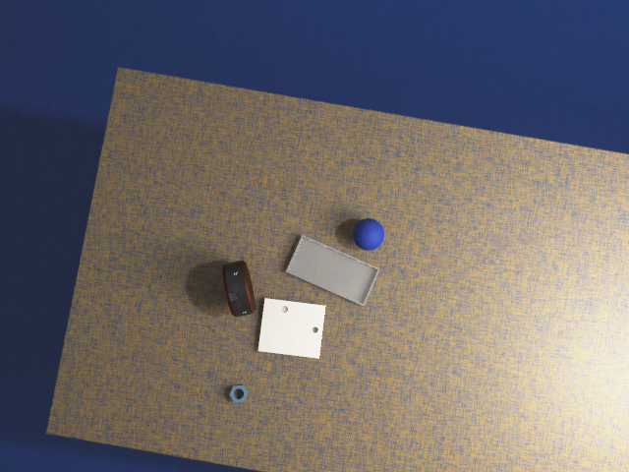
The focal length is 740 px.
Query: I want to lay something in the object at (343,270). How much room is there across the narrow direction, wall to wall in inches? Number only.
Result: 2
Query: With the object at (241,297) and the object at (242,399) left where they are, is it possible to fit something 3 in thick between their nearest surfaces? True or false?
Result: True
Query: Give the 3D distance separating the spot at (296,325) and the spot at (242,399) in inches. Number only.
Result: 6
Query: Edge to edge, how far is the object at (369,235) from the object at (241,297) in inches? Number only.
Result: 7
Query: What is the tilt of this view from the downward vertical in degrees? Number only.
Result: 4
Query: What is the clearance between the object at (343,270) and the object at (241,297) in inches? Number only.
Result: 2
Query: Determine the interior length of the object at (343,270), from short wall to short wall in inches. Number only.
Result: 5
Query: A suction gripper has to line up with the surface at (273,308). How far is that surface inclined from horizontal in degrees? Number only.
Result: 0
